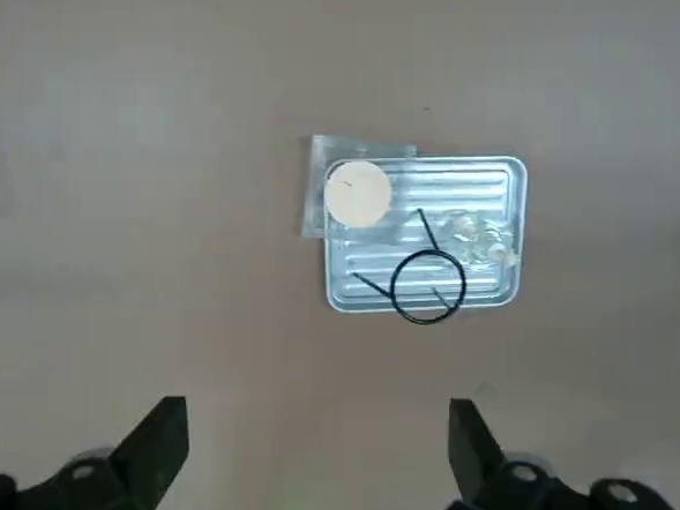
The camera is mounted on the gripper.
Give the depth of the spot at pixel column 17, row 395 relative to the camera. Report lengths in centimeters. Approximately 60.2 centimetres.
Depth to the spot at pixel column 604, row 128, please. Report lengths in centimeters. Approximately 56.6 centimetres.
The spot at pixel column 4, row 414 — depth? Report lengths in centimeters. Approximately 60.8 centimetres.
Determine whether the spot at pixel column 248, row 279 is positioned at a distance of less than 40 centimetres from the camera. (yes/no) No.
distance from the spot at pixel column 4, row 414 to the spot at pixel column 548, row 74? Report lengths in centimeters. Approximately 84.1 centimetres.
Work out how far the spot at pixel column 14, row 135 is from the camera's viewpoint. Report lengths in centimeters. Approximately 52.4 centimetres.
